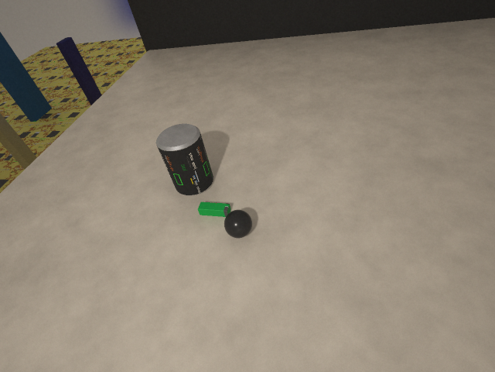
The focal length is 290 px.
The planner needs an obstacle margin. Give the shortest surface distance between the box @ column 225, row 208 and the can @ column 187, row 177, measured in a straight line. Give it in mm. 33 millimeters
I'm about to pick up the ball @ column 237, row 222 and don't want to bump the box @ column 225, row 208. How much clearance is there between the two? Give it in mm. 17 millimeters
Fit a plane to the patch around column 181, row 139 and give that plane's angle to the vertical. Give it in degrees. 90°
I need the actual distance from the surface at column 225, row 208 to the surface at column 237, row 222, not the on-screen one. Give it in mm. 61 millimeters
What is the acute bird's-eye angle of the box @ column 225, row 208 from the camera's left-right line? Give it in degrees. 12°
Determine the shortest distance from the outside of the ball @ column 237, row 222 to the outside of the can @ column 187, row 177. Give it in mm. 95 millimeters
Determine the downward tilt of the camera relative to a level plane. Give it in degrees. 44°
